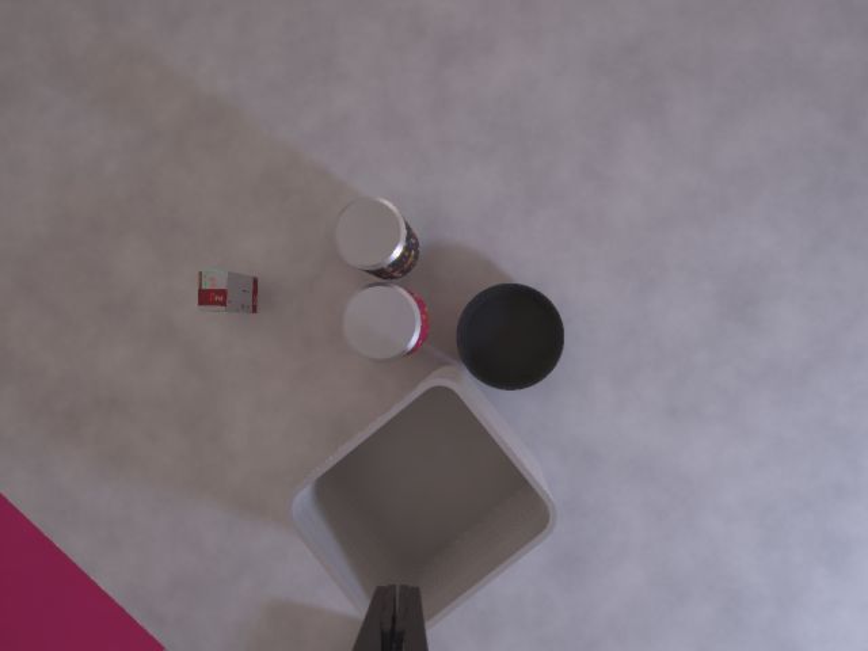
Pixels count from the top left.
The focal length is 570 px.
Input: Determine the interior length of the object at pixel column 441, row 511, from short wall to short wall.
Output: 17 cm
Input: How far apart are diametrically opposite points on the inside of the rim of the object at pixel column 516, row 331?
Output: 11 cm
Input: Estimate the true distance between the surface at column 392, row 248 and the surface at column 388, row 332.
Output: 8 cm
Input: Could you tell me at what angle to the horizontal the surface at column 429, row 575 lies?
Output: 90°
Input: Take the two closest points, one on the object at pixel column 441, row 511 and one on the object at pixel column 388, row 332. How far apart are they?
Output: 3 cm
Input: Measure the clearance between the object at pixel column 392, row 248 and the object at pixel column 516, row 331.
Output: 7 cm
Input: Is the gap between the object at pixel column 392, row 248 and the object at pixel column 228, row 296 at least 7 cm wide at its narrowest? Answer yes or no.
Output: yes
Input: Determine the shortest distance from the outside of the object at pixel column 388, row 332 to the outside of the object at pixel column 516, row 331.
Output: 3 cm
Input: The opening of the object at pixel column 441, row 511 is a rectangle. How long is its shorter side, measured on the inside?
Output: 15 cm
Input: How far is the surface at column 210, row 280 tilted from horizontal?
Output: 0°
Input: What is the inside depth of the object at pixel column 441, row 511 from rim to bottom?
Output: 15 cm
